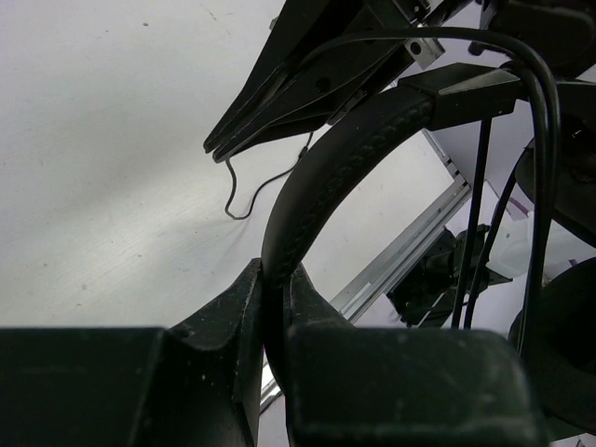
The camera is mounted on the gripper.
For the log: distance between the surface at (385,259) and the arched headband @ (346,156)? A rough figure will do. Close to 53 centimeters.
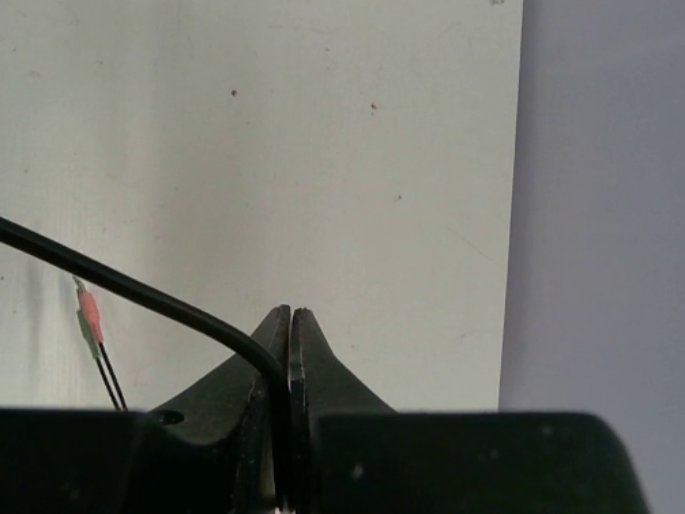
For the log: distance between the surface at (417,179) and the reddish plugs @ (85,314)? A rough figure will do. Close to 34 centimeters.
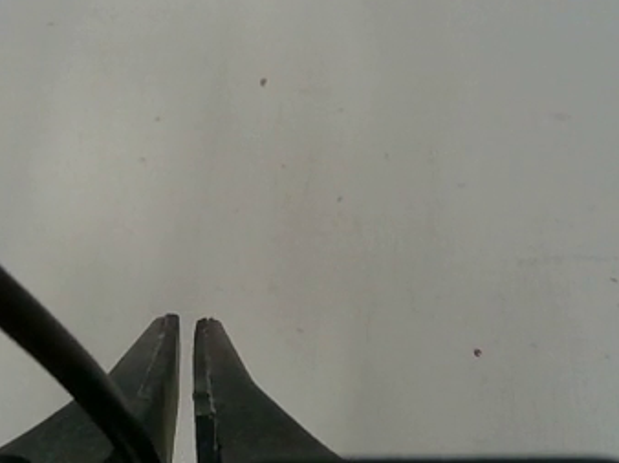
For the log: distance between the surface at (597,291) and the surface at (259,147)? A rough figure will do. Close to 23 centimeters.
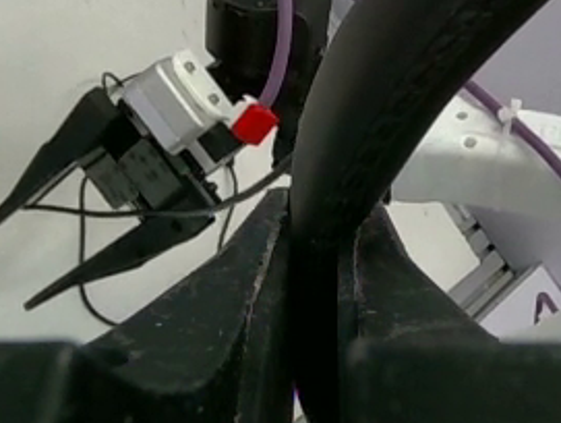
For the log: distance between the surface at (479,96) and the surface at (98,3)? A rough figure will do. Close to 44 centimeters.
